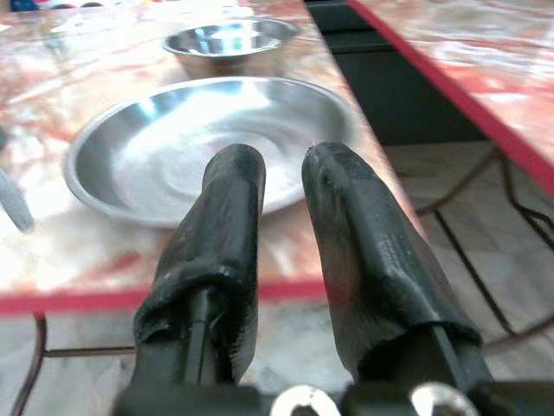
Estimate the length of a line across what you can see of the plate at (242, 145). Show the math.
Real size ≈ 19.0 cm
Endpoints: (64, 171), (358, 129)
Size in pixels = sqrt((358 - 64)^2 + (171 - 129)^2) = 297 px
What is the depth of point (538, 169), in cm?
23.7
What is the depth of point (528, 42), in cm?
40.0
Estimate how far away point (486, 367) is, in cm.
6.6
